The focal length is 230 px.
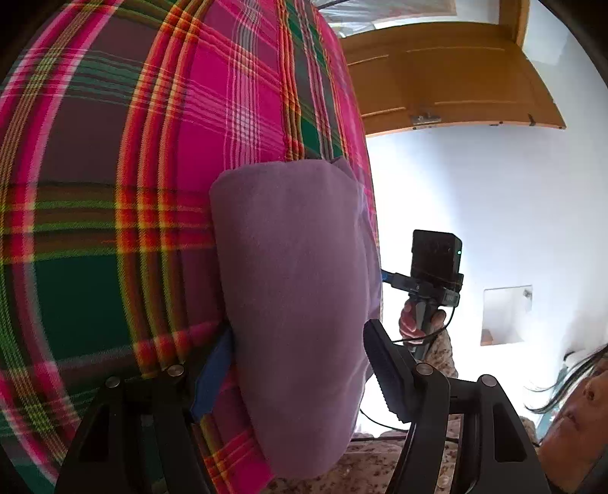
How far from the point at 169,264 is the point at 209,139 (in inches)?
2.83

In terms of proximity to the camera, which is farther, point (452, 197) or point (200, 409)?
point (452, 197)

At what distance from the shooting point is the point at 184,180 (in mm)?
99

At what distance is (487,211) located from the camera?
112.2 cm

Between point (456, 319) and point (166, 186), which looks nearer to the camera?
point (166, 186)

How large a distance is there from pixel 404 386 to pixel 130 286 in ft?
0.362

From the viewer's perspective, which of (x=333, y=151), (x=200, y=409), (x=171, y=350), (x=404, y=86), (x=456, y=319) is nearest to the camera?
(x=200, y=409)

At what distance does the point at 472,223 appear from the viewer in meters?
1.190

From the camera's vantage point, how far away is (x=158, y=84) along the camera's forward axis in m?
0.076

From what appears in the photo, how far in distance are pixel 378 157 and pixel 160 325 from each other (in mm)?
1651

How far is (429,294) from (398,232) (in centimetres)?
124.0

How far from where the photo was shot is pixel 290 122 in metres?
0.184

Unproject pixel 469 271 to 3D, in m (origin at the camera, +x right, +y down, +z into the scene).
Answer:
(1.077, 0.068, 1.240)

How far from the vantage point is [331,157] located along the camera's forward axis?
10.20 inches

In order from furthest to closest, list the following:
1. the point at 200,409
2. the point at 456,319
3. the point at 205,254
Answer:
1. the point at 456,319
2. the point at 205,254
3. the point at 200,409

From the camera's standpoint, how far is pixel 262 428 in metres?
0.120

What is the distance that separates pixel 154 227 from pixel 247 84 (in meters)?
0.129

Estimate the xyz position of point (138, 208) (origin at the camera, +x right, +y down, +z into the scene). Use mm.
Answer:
(-69, -22, 78)

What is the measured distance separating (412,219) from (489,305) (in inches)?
31.95

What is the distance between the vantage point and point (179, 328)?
94mm

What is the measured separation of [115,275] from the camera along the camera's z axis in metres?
0.070

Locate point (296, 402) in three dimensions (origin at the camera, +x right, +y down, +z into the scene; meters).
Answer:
(-0.004, 0.085, 0.124)
